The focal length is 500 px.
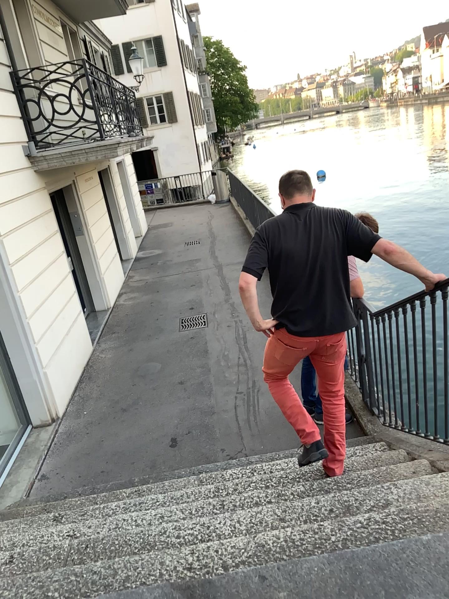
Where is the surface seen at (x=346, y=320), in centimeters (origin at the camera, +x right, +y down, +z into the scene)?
(62, 12, 258)

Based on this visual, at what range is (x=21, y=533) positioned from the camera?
8.72 feet

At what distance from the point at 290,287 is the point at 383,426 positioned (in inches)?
64.4

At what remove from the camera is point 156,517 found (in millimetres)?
2559

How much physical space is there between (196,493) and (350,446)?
1.10 metres

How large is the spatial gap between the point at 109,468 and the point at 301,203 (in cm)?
282

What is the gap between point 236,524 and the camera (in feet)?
7.25

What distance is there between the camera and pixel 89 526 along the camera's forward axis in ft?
8.42

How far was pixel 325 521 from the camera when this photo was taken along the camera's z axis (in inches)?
79.4

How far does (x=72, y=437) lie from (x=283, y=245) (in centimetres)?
333

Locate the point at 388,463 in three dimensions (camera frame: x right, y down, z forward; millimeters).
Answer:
(912, 927, 2803)

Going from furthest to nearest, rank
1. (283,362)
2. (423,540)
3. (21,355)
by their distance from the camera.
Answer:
(21,355) → (283,362) → (423,540)

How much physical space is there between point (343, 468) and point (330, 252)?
1226 mm

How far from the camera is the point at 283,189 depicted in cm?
257

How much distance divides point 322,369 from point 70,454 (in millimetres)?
2781

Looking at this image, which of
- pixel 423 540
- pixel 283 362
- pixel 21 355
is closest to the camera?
pixel 423 540

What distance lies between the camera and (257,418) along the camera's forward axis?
461cm

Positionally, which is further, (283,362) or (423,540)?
(283,362)

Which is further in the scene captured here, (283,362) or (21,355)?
(21,355)

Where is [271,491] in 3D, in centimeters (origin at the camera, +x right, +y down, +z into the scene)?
(24, 102, 264)

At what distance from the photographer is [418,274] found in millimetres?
2344

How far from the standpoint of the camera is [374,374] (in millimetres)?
3814
